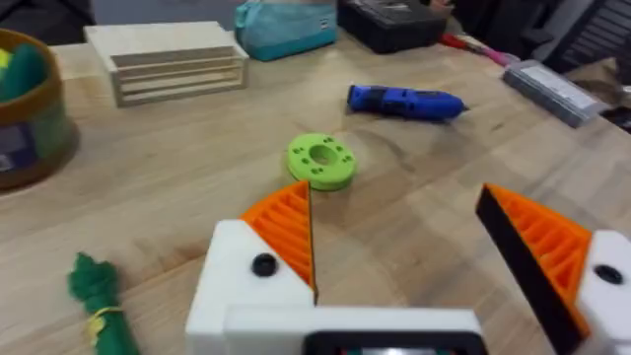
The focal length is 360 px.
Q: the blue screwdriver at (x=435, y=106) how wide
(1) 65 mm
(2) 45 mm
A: 2
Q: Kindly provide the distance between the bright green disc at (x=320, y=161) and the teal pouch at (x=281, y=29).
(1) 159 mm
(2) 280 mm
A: 2
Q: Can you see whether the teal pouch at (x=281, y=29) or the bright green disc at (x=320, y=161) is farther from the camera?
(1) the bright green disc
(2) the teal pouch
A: 2
